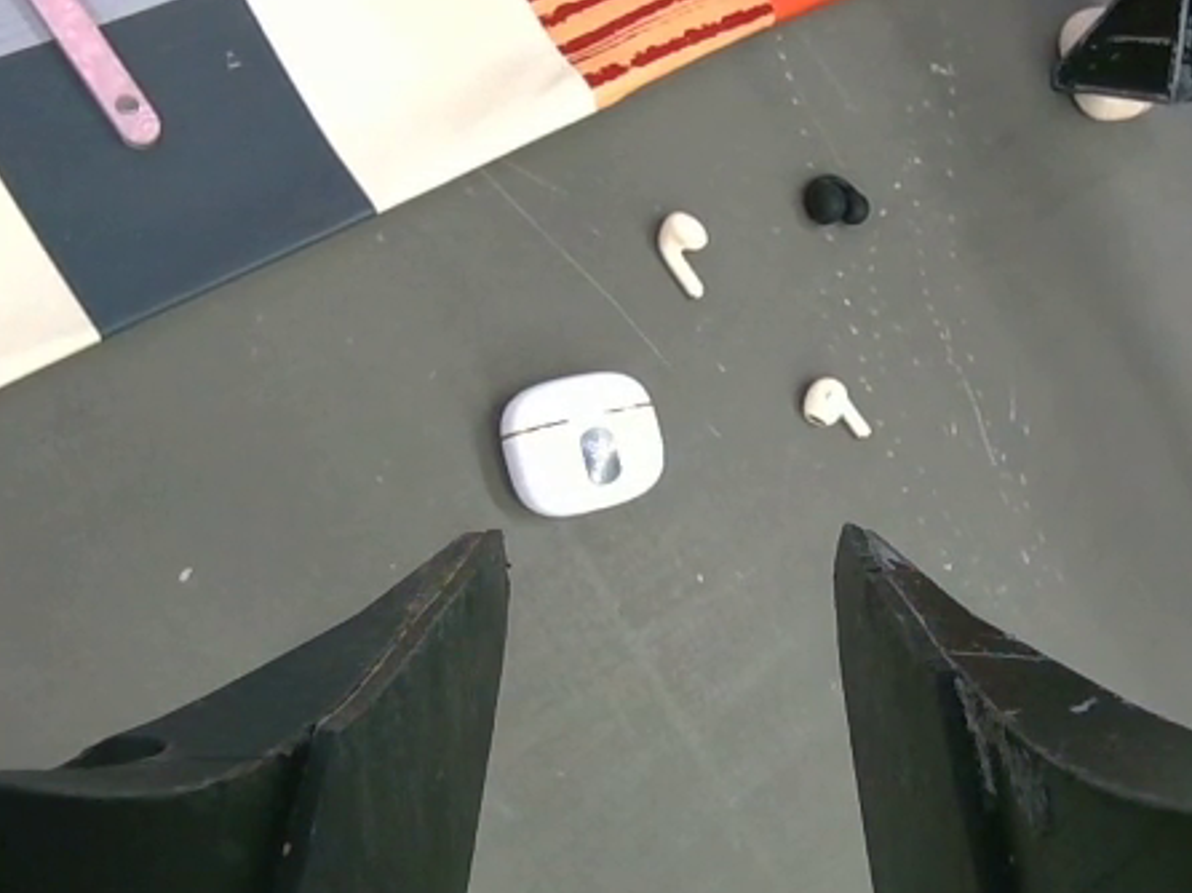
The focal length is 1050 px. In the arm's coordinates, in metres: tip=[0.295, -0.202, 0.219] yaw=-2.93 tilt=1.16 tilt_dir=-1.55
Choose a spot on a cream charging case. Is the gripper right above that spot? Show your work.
Cream charging case: pixel (583, 442)
Spot straight below the gripper: (412, 627)
Error right in the picture ≈ 0.048 m
Error up in the picture ≈ 0.059 m
Picture right, in the arm's axes = (cos(yaw), sin(yaw)) = (cos(-2.93), sin(-2.93)) = (-0.978, -0.210)
Picture up, in the arm's axes = (-sin(yaw), cos(yaw)) = (0.210, -0.978)
Move = error right · picture right + error up · picture up = 0.048 · (-0.978, -0.210) + 0.059 · (0.210, -0.978) = (-0.035, -0.068) m
Goal = tip + move = (0.295, -0.202) + (-0.035, -0.068) = (0.260, -0.270) m
Length of the move = √((-0.035)² + (-0.068)²) = 0.076 m
Lined up (within 0.02 m)? 0.076 ≥ 0.02, so no
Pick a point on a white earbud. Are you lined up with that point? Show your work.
White earbud: pixel (680, 233)
Spot straight below the gripper: (412, 627)
Error right in the picture ≈ 0.085 m
Error up in the picture ≈ 0.142 m
Picture right, in the arm's axes = (cos(yaw), sin(yaw)) = (cos(-2.93), sin(-2.93)) = (-0.978, -0.210)
Picture up, in the arm's axes = (-sin(yaw), cos(yaw)) = (0.210, -0.978)
Move = error right · picture right + error up · picture up = 0.085 · (-0.978, -0.210) + 0.142 · (0.210, -0.978) = (-0.053, -0.157) m
Goal = tip + move = (0.295, -0.202) + (-0.053, -0.157) = (0.242, -0.359) m
Length of the move = √((-0.053)² + (-0.157)²) = 0.166 m
Lined up (within 0.02 m)? 0.166 ≥ 0.02, so no
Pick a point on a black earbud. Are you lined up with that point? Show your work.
Black earbud: pixel (835, 201)
Spot straight below the gripper: (412, 627)
Error right in the picture ≈ 0.153 m
Error up in the picture ≈ 0.169 m
Picture right, in the arm's axes = (cos(yaw), sin(yaw)) = (cos(-2.93), sin(-2.93)) = (-0.978, -0.210)
Picture up, in the arm's axes = (-sin(yaw), cos(yaw)) = (0.210, -0.978)
Move = error right · picture right + error up · picture up = 0.153 · (-0.978, -0.210) + 0.169 · (0.210, -0.978) = (-0.114, -0.197) m
Goal = tip + move = (0.295, -0.202) + (-0.114, -0.197) = (0.181, -0.399) m
Length of the move = √((-0.114)² + (-0.197)²) = 0.228 m
Lined up (within 0.02 m)? 0.228 ≥ 0.02, so no
